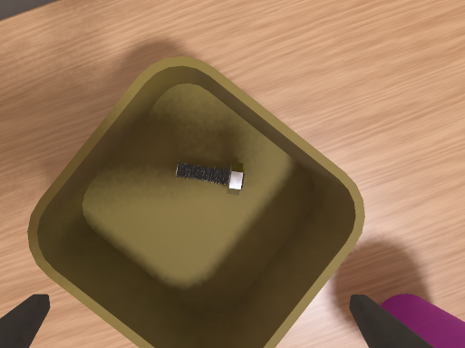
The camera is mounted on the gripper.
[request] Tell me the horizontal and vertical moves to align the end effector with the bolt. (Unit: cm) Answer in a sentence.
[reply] The end effector points straight at the bolt after shifting 1.4 centimeters to the right and 0.5 centimeters up.
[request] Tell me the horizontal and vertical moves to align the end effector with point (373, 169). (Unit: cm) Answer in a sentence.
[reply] The end effector points straight at point (373, 169) after shifting 12.1 centimeters to the right and 0.3 centimeters up.
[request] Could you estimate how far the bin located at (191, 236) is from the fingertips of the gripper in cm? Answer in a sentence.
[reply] The separation between the fingertips and the bin measures 11.9 centimeters.
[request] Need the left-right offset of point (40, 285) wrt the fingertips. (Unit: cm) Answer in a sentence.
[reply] With respect to the gripper tips, the lateral displacement of point (40, 285) is 11.3 centimeters to the left.
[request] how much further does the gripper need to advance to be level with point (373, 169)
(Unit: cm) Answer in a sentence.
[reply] In the gripper's forward direction, the gap from the tips to point (373, 169) measures 12.6 centimeters.
